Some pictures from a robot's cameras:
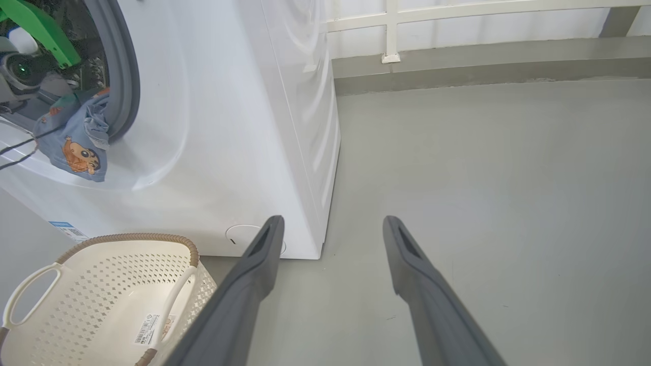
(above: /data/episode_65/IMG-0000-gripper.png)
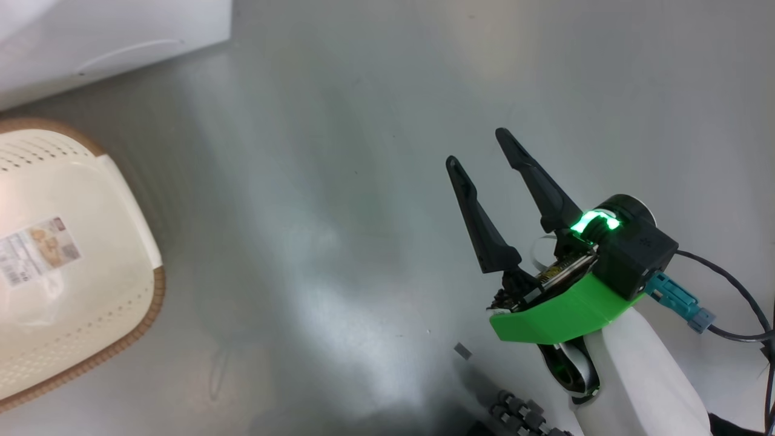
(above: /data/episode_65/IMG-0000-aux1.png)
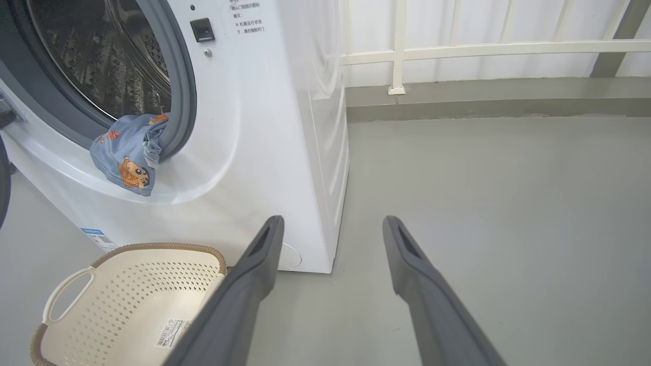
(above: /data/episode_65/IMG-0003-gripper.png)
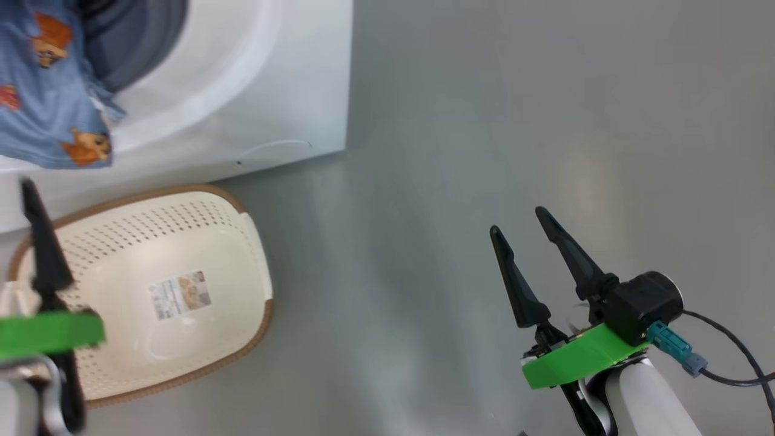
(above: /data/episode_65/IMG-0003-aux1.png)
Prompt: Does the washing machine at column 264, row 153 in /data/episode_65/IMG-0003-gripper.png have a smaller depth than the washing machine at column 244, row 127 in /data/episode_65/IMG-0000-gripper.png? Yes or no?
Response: no

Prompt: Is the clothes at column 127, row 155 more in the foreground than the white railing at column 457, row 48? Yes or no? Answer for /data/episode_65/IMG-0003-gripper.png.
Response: yes

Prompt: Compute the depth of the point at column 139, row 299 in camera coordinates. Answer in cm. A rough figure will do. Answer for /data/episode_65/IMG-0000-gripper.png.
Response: 46 centimetres

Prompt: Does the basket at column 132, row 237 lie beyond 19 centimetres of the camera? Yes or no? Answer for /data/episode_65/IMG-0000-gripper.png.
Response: yes

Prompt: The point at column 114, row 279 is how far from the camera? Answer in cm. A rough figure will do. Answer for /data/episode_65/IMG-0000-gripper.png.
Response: 46 centimetres

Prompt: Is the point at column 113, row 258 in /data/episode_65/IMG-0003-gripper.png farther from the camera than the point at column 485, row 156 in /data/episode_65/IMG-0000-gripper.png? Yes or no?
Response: no

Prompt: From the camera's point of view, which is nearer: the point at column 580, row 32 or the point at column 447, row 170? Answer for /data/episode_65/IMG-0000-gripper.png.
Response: the point at column 447, row 170

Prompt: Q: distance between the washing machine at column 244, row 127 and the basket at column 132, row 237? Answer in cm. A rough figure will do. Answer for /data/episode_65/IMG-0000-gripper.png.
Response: 32 centimetres

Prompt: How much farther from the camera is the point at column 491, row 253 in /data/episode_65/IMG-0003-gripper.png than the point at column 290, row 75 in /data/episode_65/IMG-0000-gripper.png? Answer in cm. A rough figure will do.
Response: 19 centimetres

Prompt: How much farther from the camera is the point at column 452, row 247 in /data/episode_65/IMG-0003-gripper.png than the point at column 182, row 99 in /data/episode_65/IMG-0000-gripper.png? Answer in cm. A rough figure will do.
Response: 25 centimetres

